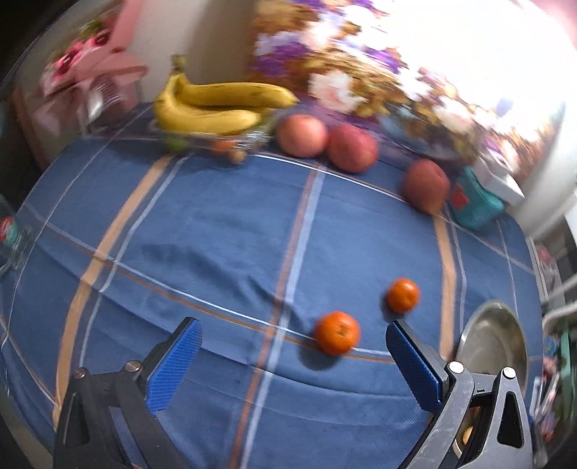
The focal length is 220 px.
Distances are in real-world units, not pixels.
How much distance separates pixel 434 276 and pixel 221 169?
31.7cm

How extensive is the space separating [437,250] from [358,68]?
11.59 inches

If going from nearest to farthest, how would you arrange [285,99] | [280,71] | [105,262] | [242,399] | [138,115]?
[242,399] → [105,262] → [285,99] → [280,71] → [138,115]

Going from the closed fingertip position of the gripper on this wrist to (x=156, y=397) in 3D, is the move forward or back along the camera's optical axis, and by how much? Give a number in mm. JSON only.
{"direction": "back", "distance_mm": 74}

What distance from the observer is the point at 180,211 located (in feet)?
0.78

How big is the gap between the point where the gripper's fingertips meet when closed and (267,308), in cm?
7.7

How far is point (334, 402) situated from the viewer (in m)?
0.17

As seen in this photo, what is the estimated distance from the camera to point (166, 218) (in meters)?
0.23

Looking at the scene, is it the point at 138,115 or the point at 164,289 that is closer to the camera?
the point at 164,289

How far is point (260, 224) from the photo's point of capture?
244 millimetres

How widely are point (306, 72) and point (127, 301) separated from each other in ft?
1.27

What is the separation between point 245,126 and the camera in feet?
0.82

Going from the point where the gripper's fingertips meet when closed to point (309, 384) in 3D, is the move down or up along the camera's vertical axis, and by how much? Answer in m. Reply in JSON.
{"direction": "down", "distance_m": 0.082}

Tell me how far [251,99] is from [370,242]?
0.797 ft

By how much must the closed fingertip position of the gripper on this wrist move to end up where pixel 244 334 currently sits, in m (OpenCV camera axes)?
(-0.043, 0.038, 0.057)

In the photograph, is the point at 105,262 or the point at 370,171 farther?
the point at 370,171

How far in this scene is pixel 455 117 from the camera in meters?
0.24

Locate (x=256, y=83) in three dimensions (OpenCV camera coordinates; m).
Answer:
(-0.048, -0.228, 0.230)

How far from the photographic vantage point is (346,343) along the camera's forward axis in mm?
171

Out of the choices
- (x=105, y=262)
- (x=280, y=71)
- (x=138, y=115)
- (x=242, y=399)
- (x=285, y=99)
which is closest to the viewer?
(x=242, y=399)

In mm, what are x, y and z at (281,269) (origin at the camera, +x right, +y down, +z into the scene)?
(-11, 16, 224)

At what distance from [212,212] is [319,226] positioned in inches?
4.97

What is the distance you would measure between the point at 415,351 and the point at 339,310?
0.14m

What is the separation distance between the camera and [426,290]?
0.23 meters

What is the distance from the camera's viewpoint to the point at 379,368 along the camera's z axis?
18.8cm

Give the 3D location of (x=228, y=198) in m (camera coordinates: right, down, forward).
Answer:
(-0.077, -0.066, 0.255)
